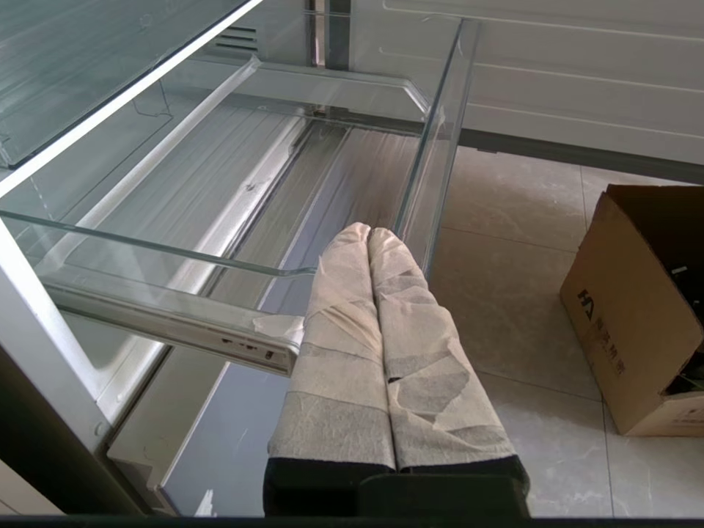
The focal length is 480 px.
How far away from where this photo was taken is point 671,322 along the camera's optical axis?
39.81 inches

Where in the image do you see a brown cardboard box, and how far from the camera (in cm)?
(656,322), 105.9 cm

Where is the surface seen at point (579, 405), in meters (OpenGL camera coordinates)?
(0.586, -0.364, -1.257)

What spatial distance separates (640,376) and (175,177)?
1100 millimetres

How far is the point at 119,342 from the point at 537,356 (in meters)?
1.224

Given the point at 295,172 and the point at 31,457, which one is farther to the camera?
the point at 295,172

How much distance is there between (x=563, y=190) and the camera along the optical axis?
1.902 m

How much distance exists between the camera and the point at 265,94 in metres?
0.641

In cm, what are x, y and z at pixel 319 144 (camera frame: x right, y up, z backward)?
(-4.7, 17.0, -68.3)

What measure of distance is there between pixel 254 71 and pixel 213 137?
0.123 meters

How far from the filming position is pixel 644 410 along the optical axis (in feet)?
3.624

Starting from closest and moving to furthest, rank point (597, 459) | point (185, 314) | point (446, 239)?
1. point (185, 314)
2. point (597, 459)
3. point (446, 239)

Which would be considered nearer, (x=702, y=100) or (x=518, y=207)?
(x=702, y=100)

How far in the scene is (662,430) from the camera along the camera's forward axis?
3.830ft

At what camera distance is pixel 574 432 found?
120.4 cm

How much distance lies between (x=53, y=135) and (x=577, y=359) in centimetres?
138.2

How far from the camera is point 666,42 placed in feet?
1.701

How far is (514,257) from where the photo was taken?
161.3 cm
